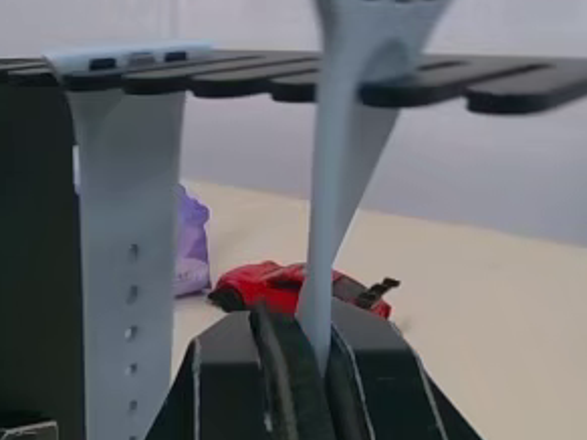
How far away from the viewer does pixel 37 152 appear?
0.13 metres

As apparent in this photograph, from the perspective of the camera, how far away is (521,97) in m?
0.07

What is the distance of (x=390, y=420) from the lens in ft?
0.23

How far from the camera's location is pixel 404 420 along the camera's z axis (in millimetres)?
69

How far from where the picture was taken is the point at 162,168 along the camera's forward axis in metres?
0.15

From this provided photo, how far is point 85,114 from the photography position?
0.422 ft

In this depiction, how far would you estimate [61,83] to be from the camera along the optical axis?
0.12m

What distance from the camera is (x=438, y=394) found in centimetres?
7.3
